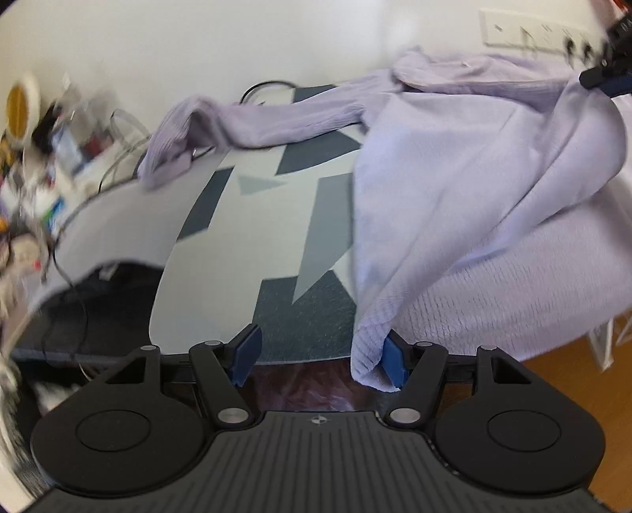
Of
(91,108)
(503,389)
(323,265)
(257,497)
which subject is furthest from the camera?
(91,108)

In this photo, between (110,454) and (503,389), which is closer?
(110,454)

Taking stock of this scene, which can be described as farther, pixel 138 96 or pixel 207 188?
pixel 138 96

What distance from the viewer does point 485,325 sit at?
13.7 centimetres

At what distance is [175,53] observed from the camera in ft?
1.592

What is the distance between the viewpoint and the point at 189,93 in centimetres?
56.3

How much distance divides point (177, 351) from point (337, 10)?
0.656 metres

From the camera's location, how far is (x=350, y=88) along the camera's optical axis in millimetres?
470

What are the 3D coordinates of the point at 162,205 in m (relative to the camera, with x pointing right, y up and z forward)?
(-0.179, 0.064, 0.306)

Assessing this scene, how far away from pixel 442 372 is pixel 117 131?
764 millimetres

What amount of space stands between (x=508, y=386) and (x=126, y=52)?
32.32 inches

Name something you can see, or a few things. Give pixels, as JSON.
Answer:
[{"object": "lilac knit sweater", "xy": [454, 189]}, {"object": "wall socket strip", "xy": [533, 31]}, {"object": "black cable", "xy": [249, 90]}]

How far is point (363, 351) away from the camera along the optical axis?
12.9 cm

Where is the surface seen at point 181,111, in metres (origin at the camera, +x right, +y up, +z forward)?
(-0.180, 0.196, 0.324)

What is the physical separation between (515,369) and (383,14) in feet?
2.217

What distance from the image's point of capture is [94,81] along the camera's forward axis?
0.475 m

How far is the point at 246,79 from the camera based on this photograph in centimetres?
55.7

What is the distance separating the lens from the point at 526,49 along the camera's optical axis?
17.49 inches
